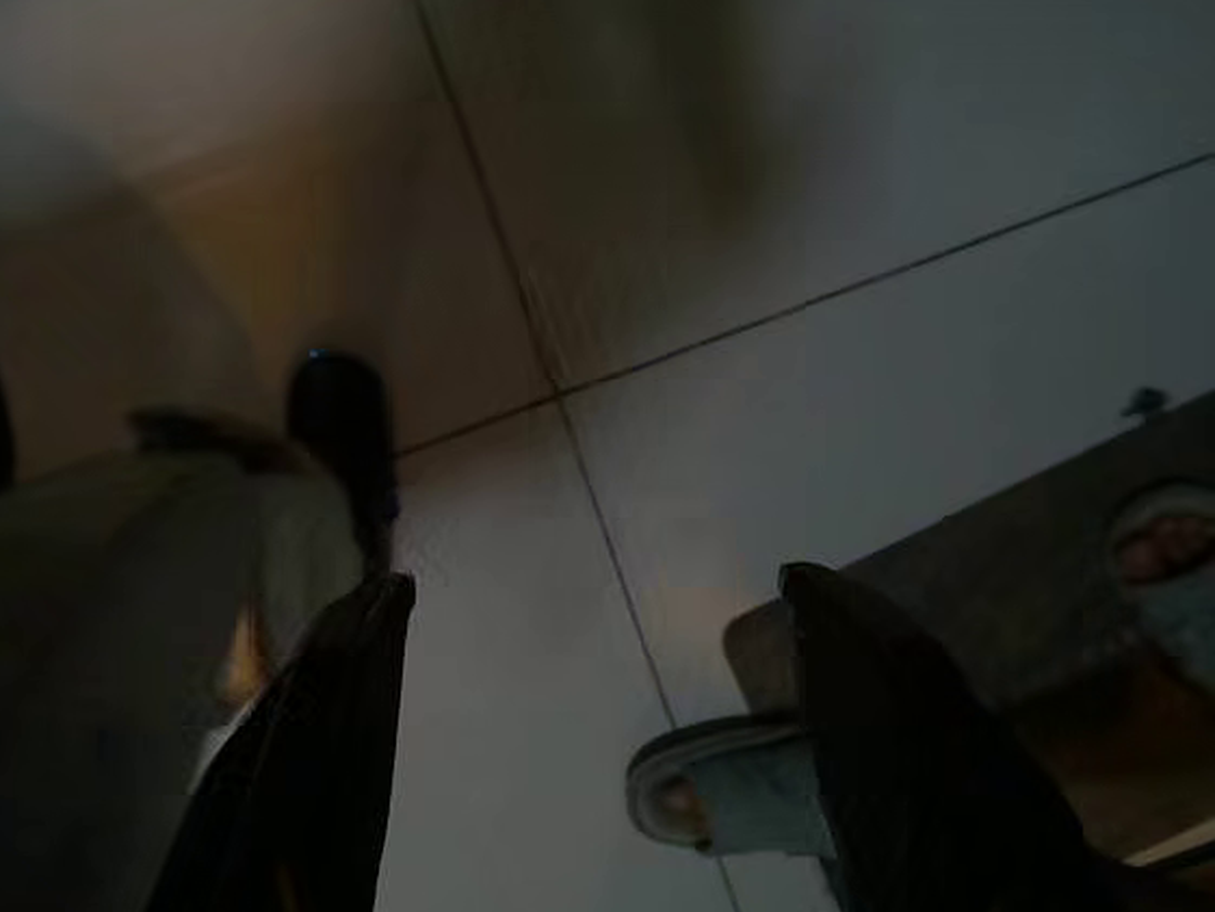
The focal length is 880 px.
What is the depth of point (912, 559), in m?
0.687
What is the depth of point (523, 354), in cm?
62.1
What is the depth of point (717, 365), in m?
0.639
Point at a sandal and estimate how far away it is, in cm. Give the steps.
Pixel: (735, 787)
Endpoints: (729, 718), (729, 856)
Span in pixels = 856 − 718 = 138 px
Real span ≈ 10.7 cm
Depth = focal length × real span ÷ span in pixels = 880 × 10.7 ÷ 138 = 68.2 cm
